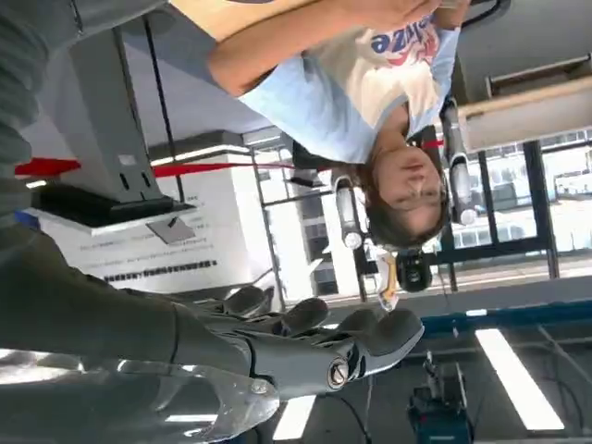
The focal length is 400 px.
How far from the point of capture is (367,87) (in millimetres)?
858

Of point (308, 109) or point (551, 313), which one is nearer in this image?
point (308, 109)

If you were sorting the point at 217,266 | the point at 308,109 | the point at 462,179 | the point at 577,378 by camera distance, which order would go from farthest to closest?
the point at 217,266 → the point at 577,378 → the point at 462,179 → the point at 308,109

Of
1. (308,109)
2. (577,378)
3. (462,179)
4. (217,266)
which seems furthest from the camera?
(217,266)

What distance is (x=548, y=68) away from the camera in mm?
2151

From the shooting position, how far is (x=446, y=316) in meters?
3.796

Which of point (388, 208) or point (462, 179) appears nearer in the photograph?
point (388, 208)

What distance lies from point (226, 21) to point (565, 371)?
3679mm

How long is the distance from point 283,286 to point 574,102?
3.294 m

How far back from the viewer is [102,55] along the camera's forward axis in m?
1.171

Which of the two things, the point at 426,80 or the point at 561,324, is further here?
the point at 561,324

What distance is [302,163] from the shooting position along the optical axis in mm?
1063

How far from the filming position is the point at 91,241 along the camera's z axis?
15.057ft

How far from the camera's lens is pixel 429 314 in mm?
3879

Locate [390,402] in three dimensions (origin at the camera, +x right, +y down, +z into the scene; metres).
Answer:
(0.812, 1.551, 3.403)

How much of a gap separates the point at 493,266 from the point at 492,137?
231.6cm

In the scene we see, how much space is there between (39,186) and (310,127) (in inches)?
28.93

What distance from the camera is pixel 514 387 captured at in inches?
101.66

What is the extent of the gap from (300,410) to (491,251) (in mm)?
2917

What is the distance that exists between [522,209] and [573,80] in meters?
2.427

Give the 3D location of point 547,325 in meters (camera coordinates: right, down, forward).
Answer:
(2.418, 0.994, 3.810)

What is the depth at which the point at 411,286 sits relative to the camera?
6.616ft

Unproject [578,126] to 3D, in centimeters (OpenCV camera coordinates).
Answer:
(173.9, -59.0, 244.0)
